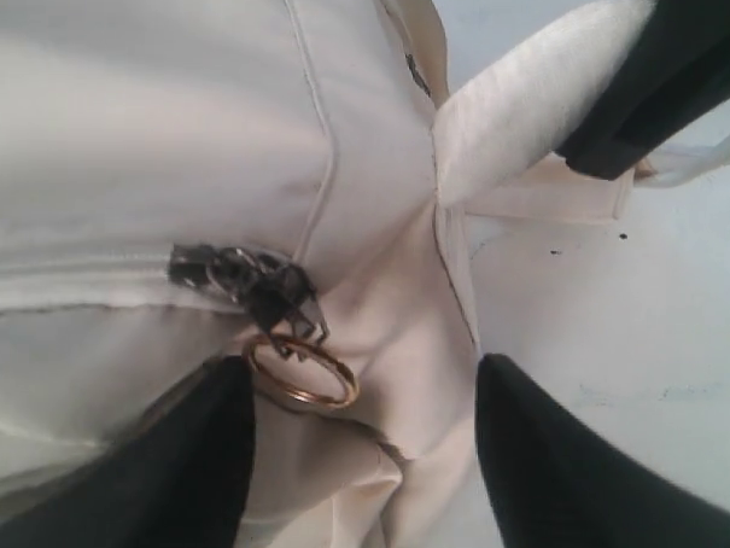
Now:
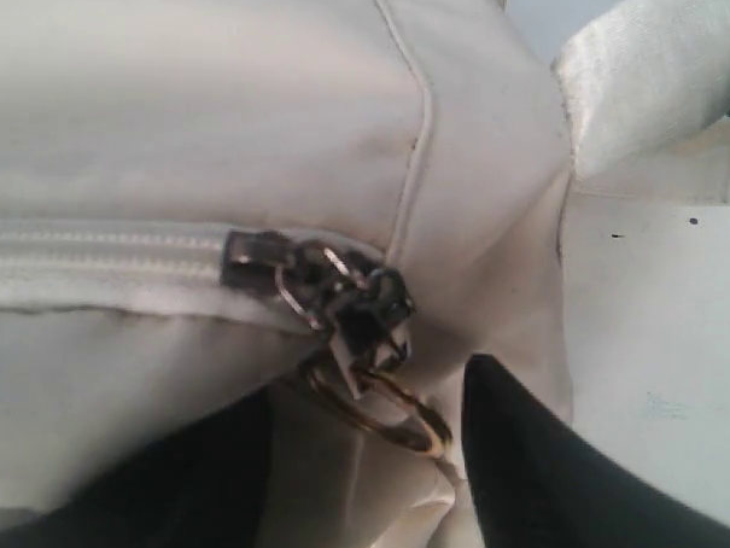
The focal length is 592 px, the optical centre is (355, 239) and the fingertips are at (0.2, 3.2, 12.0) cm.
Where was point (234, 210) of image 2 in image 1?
[182, 235]
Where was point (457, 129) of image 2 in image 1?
[352, 176]
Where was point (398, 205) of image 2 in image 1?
[303, 227]
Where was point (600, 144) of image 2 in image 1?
[455, 183]
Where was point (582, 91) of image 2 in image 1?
[445, 146]
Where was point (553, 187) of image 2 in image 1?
[423, 214]
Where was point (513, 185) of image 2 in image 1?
[390, 212]
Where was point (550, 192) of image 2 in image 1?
[422, 217]
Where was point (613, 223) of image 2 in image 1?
[551, 241]
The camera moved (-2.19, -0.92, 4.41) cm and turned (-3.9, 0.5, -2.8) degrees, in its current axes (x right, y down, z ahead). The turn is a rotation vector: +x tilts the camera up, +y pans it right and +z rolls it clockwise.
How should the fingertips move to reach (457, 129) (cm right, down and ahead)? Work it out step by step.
Match in image 1: (352, 176)
Lens distortion: small
With the camera's turn undone = (352, 176) rotated by (3.9, -0.5, 2.8) degrees = (351, 135)
Shift in x = 351 - 457 = -106 px
Pixels from centre = 351 - 355 = -4 px
Depth = (focal length · move right - pixels from centre · move ahead) / shift = (592 · (-2.19) - (-4) · 4.41) / (-106) = (-1296.48 - (-17.64)) / (-106) = -1278.84 / (-106) = 12.1 cm
Right of the camera = (x - centre x) · depth / focal length = (457 - 355) · 12.1 / 592 = 2.1 cm
Down from the camera = (y - centre y) · depth / focal length = (129 - 239) · 12.1 / 592 = -2.2 cm
Offset = (right, down, depth) - fingertips = (2.1, -2.2, 12.1) - (0.2, 3.2, 12.0) = (1.9, -5.4, 0.1) cm
Would closing now pinch that exact spot? no
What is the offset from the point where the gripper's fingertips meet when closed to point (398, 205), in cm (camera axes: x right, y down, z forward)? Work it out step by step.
Match in image 1: (303, 227)
Lens distortion: small
With the camera's turn undone = (303, 227) rotated by (3.9, -0.5, 2.8) degrees = (299, 184)
Shift in x = 299 - 398 = -99 px
Pixels from centre = 299 - 355 = -56 px
Depth = (focal length · move right - pixels from centre · move ahead) / shift = (592 · (-2.19) - (-56) · 4.41) / (-99) = (-1296.48 - (-246.96)) / (-99) = -1049.52 / (-99) = 10.6 cm
Right of the camera = (x - centre x) · depth / focal length = (398 - 355) · 10.6 / 592 = 0.8 cm
Down from the camera = (y - centre y) · depth / focal length = (205 - 239) · 10.6 / 592 = -0.6 cm
Offset = (right, down, depth) - fingertips = (0.8, -0.6, 10.6) - (0.2, 3.2, 12.0) = (0.6, -3.8, -1.4) cm
Would closing now pinch that exact spot? no
